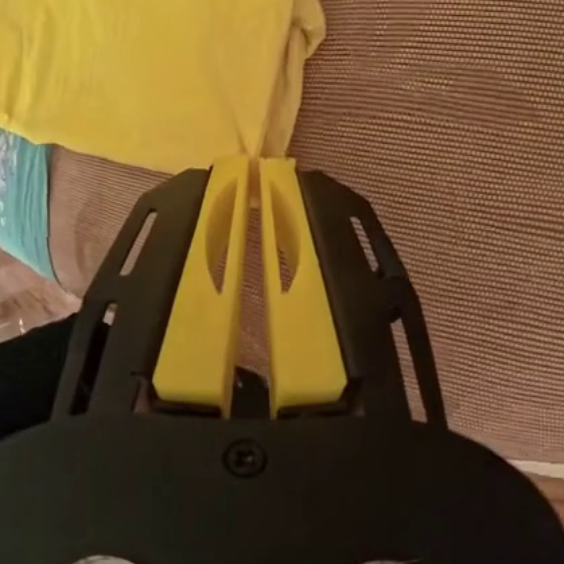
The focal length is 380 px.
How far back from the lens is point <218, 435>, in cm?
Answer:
About 5.7cm
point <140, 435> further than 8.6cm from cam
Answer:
No
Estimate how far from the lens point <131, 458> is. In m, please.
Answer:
About 0.053m
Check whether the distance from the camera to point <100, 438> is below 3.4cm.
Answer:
No
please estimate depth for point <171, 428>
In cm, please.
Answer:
About 5.7cm
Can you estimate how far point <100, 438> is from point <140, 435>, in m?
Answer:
About 0.006m
